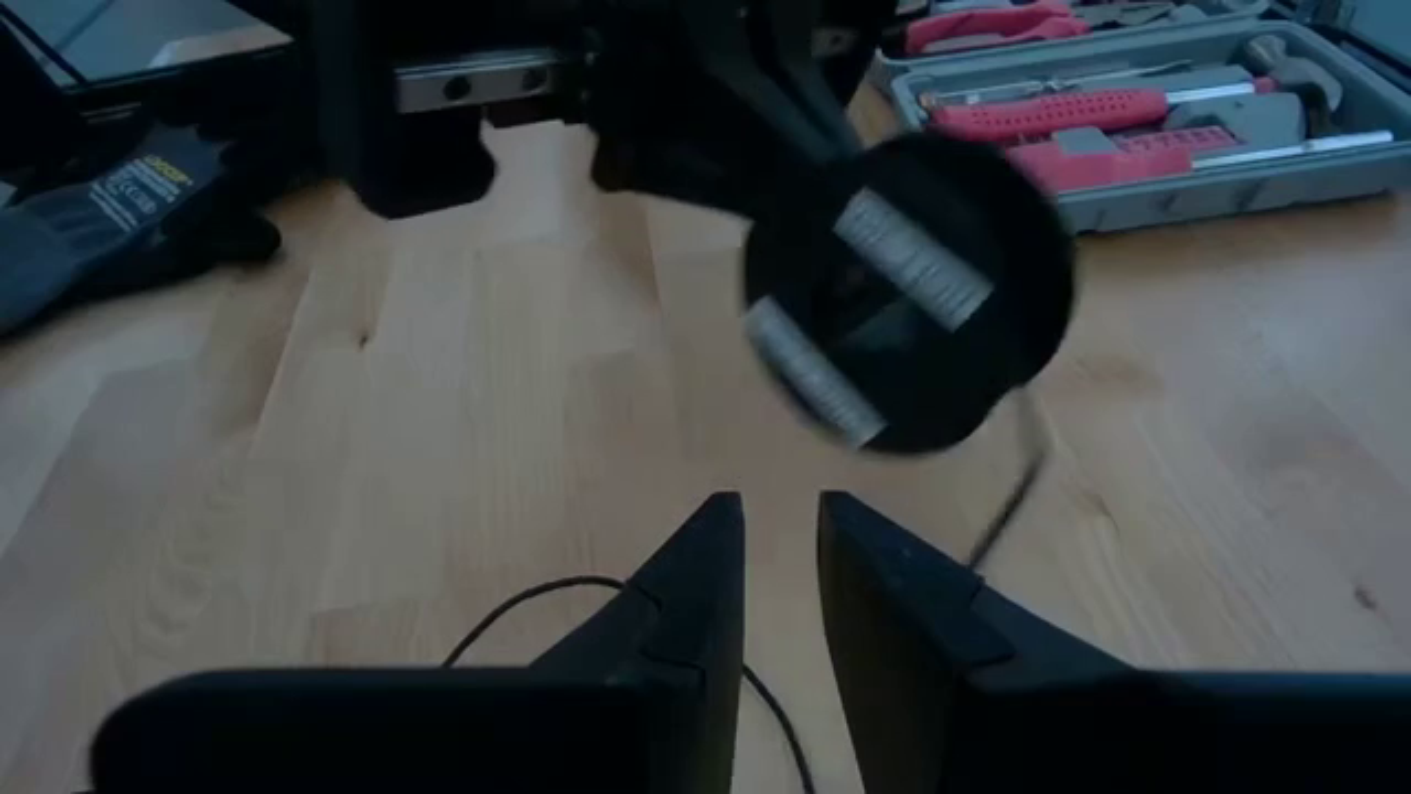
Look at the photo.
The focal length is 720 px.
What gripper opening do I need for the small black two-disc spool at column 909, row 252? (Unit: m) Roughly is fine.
~0.07 m
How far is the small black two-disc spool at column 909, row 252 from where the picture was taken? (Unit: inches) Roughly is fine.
~6 in
